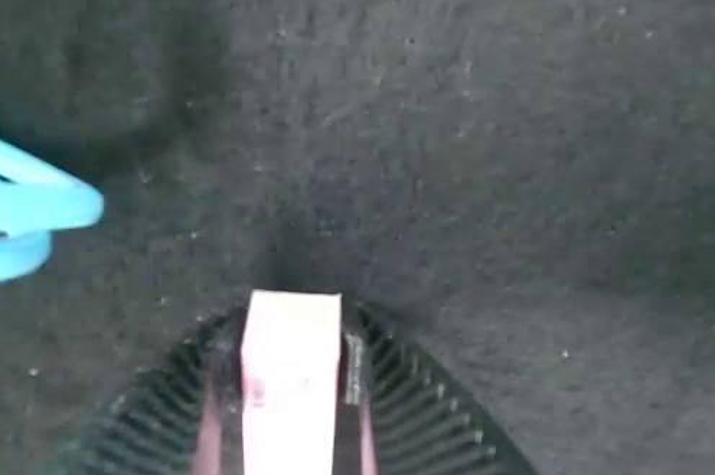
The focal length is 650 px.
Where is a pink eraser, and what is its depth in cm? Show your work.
Pixel: (291, 344)
Edges: (243, 428), (334, 433)
Size in pixels = sqrt((334 - 243)**2 + (433 - 428)**2) = 91 px
Actual size ~ 1.7 cm
Distance from the camera = focal length * actual size / size in pixels = 650 * 1.7 / 91 = 12.1 cm
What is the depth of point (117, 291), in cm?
12.7
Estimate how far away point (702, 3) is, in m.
0.103
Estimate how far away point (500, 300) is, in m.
0.125
